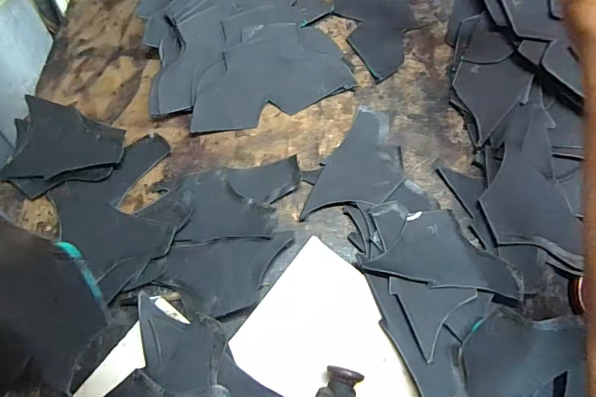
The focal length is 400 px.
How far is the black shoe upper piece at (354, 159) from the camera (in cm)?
43.3
